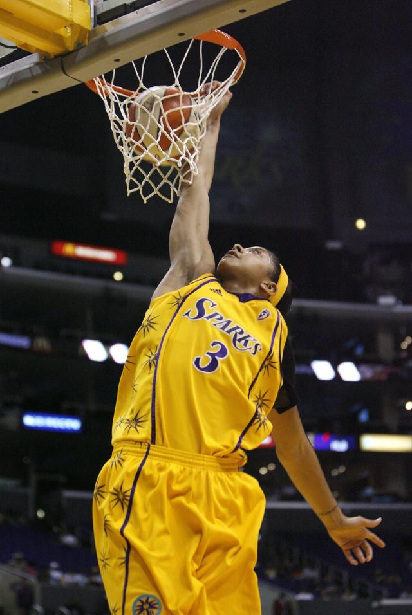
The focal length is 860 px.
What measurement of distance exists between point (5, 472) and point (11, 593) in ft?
29.1

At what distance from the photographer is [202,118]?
158 inches

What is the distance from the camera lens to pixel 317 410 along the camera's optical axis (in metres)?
23.2

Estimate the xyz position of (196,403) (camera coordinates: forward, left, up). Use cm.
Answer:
(303, 3, -34)

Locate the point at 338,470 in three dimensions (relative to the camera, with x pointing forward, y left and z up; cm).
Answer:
(2330, -359, -440)

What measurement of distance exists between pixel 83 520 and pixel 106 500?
1829 centimetres

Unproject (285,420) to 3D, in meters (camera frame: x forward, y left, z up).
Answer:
(3.61, -0.33, -0.47)

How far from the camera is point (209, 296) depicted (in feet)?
10.8

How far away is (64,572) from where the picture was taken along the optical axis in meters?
16.4

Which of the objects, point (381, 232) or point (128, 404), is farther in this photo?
point (381, 232)

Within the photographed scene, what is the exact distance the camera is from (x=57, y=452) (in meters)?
22.6

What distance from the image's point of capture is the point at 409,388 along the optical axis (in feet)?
76.3

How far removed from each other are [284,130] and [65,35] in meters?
14.1

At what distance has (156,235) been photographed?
850 inches

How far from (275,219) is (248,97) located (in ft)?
15.5

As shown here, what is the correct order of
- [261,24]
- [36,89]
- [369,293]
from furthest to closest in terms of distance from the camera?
1. [369,293]
2. [261,24]
3. [36,89]

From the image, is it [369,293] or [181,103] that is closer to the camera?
[181,103]

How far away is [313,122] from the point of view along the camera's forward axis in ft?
53.9

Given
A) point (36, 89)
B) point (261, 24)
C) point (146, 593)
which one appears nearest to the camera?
point (146, 593)

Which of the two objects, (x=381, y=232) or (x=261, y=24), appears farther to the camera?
(x=381, y=232)

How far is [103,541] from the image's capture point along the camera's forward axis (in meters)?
2.99

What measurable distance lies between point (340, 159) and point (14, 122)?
6.80 m

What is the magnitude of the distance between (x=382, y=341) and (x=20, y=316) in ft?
32.7
